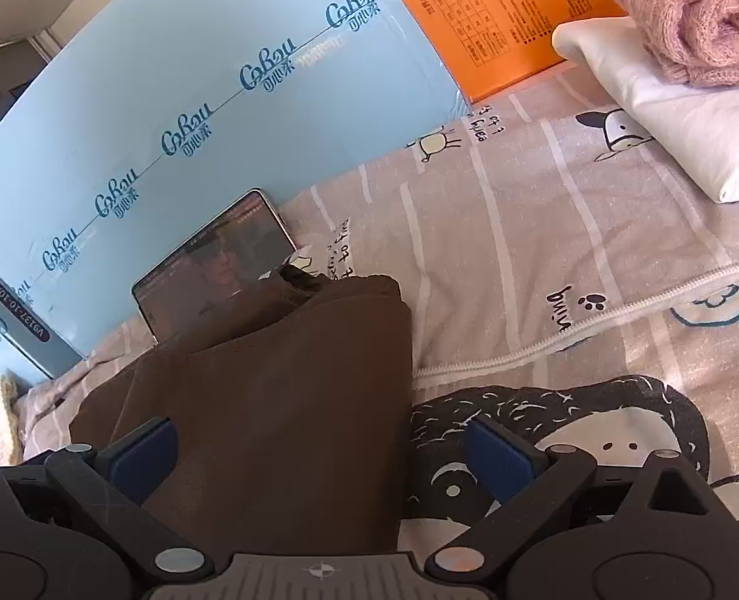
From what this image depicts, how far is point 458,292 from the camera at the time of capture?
0.217 m

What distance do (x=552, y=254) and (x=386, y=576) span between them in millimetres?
173

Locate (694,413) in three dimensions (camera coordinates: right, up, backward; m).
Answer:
(0.094, -0.032, -0.111)

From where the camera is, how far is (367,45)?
0.346m

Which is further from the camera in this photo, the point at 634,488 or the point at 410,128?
the point at 410,128

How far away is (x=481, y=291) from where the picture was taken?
209 millimetres

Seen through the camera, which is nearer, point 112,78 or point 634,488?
point 634,488

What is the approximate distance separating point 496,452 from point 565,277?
0.101m

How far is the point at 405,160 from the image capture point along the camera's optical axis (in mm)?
357

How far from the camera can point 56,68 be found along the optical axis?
302 millimetres

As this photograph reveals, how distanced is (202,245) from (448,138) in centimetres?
22.4

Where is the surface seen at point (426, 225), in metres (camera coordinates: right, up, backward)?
(0.032, 0.041, -0.260)

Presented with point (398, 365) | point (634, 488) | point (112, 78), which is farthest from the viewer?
point (112, 78)

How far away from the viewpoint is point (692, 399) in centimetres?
11.4

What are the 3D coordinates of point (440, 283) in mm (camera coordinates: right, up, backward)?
(35, 8, -230)

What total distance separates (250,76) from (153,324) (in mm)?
235

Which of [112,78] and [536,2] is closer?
[112,78]

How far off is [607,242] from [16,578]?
21.3cm

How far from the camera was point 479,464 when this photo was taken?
0.119m

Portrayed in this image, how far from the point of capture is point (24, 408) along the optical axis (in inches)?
17.71

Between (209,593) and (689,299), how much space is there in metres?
0.162

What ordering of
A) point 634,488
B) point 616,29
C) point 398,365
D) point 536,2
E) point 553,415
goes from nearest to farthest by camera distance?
point 634,488, point 553,415, point 398,365, point 616,29, point 536,2

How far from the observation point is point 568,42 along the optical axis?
262 mm
